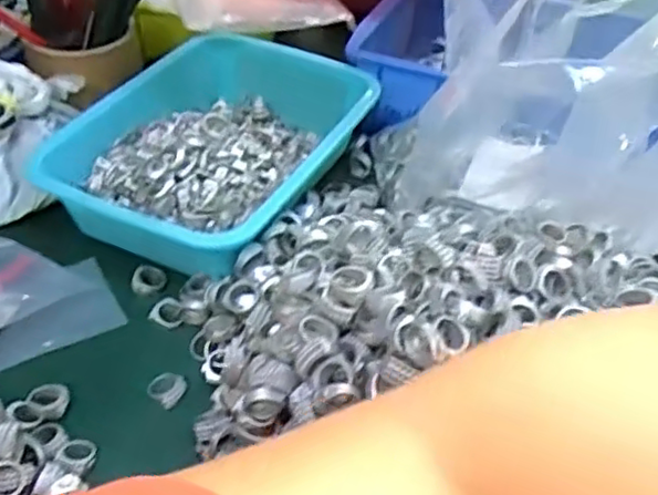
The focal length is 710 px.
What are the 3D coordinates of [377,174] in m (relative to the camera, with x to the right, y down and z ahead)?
(0.043, -0.063, 0.622)

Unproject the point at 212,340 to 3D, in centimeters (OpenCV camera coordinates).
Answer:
(-7.9, 6.3, 48.1)

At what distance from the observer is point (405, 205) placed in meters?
0.585

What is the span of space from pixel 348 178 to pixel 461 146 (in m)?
0.110

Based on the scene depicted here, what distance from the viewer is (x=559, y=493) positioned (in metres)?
0.143

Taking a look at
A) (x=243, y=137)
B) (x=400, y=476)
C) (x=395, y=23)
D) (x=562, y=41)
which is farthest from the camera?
(x=395, y=23)

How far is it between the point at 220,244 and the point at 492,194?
21.0 centimetres

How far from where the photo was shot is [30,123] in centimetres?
58.1

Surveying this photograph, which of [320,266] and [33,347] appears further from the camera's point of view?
[33,347]

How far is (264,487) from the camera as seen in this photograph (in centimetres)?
14.0

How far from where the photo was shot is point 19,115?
0.566 m

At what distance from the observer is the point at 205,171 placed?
51.8cm

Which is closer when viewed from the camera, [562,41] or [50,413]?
[50,413]

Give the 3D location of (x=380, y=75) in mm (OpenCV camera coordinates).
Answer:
(47, -155, 653)

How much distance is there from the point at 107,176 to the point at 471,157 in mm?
280

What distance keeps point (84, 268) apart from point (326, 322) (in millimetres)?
229

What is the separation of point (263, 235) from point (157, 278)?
0.332 ft

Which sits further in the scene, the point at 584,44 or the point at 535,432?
the point at 584,44

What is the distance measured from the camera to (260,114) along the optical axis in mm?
662

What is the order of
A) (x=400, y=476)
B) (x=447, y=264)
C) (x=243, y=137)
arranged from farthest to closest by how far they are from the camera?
(x=243, y=137) → (x=447, y=264) → (x=400, y=476)

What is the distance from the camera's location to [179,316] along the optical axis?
513mm

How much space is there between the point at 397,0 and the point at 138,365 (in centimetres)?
43.5

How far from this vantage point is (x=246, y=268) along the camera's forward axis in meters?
0.501
